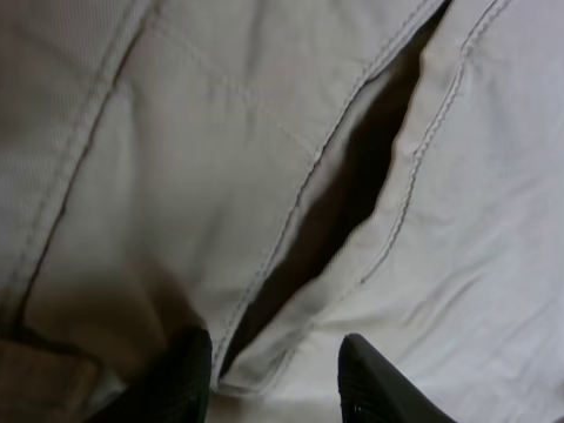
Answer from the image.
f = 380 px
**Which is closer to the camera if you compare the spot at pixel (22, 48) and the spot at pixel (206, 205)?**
the spot at pixel (22, 48)

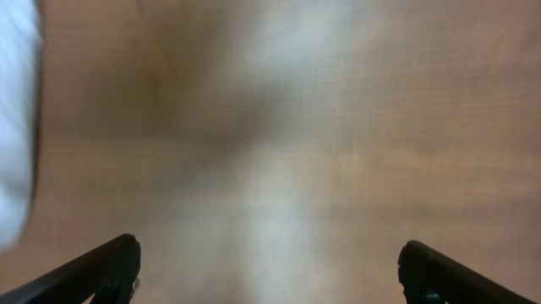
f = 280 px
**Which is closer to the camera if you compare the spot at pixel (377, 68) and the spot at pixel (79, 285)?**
the spot at pixel (79, 285)

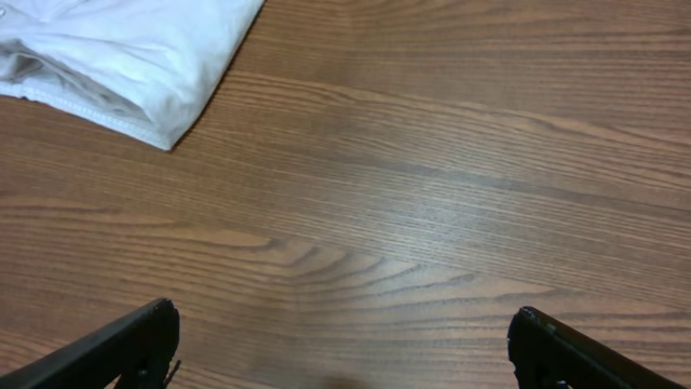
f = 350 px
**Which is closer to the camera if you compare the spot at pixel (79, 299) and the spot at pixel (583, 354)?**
the spot at pixel (583, 354)

